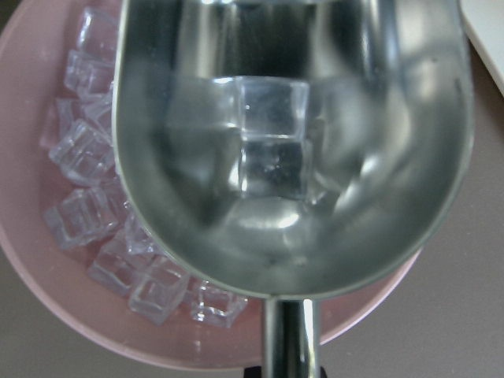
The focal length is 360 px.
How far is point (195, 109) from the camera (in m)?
0.111
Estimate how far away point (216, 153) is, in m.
0.111
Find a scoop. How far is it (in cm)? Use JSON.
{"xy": [293, 135], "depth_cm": 11.3}
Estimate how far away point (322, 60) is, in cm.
11.7
